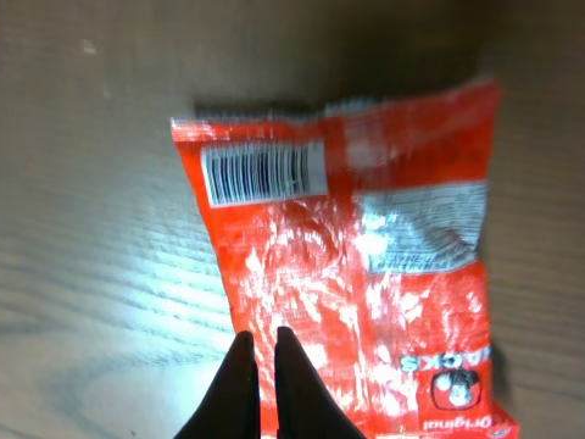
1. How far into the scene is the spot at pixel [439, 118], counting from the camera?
13.2 cm or so.
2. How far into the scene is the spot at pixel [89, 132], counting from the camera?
16.0 cm or so.
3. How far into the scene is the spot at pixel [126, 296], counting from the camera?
17.8 cm or so.
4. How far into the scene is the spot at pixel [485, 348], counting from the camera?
14.3 cm or so.
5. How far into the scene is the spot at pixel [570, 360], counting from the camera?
18.5 cm or so.
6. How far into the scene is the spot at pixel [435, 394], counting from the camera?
14.8 cm or so.
